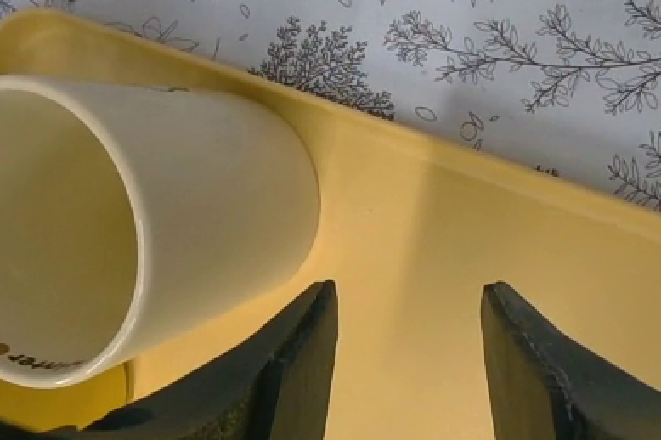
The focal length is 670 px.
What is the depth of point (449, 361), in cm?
23.7
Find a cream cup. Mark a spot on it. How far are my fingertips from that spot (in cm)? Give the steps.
Where the fingertips would meet: pixel (409, 298), depth ≈ 14.9 cm
Cream cup: pixel (84, 226), depth ≈ 21.8 cm
Ahead = object depth − fingertip depth = 21.8 − 14.9 = 6.9 cm
Right of the fingertips ≈ -10.7 cm
Down from the fingertips ≈ -1.5 cm
Straight-line distance = √(ahead² + right² + down²) = √(6.9² + (-10.7)² + (-1.5)²) = 12.8 cm
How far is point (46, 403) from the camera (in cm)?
23.9
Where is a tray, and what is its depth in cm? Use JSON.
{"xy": [544, 293], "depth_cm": 22.4}
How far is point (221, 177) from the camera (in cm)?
18.7
